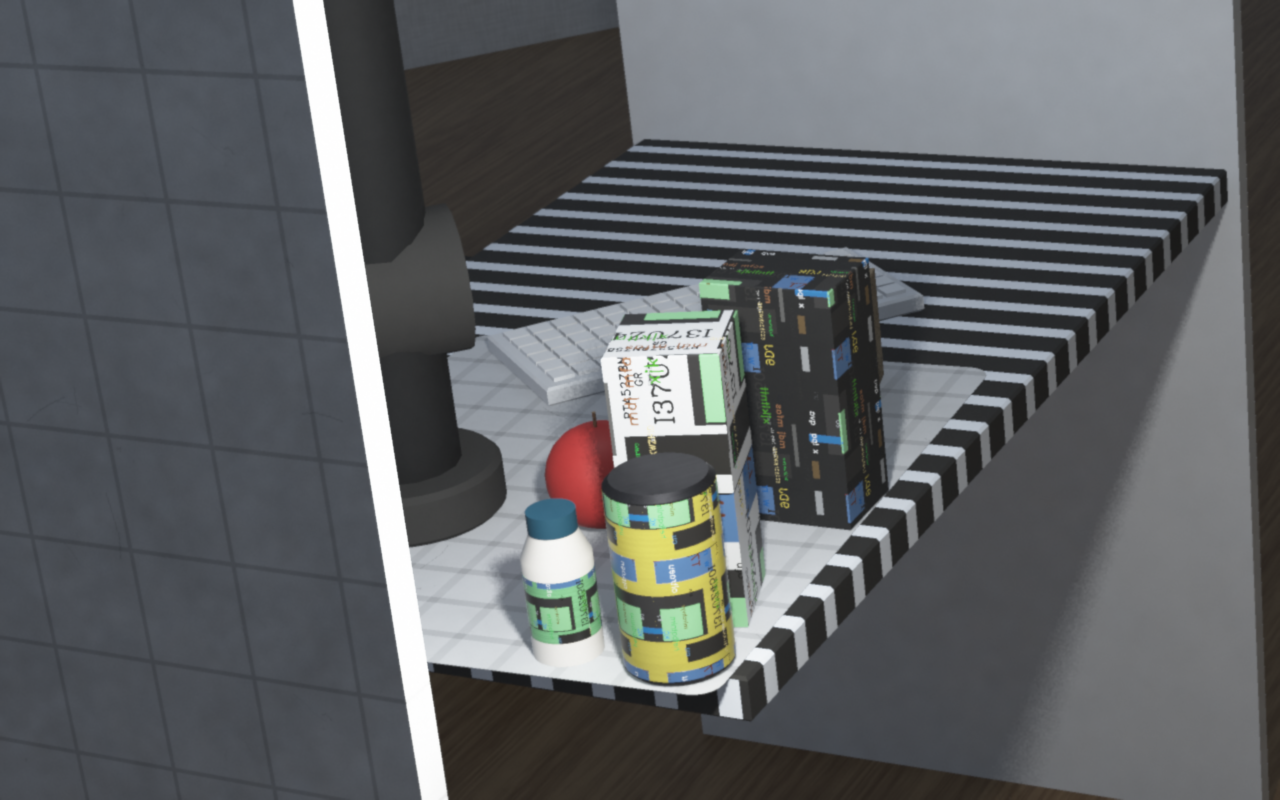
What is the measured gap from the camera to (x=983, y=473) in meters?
2.657

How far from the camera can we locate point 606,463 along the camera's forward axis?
188.4 centimetres

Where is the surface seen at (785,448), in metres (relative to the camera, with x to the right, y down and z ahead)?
(0.092, 0.031, 1.876)

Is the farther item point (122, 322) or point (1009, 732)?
point (1009, 732)

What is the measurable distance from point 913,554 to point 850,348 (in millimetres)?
900

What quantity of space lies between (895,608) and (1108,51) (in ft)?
1.953

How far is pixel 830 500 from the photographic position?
6.154ft

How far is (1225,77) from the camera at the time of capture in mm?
2402

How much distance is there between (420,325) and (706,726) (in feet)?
3.655

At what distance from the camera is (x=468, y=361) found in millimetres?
2225

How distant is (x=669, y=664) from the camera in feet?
5.586

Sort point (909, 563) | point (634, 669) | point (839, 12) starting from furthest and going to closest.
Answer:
1. point (909, 563)
2. point (839, 12)
3. point (634, 669)

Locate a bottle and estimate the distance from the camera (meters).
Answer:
(560,586), 1.730 meters

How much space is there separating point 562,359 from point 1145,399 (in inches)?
24.67

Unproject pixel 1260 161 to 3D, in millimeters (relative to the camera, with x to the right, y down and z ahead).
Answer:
(901, -346, 4311)

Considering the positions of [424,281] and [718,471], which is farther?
[424,281]

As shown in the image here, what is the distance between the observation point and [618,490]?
66.01 inches

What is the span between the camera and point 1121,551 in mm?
2622
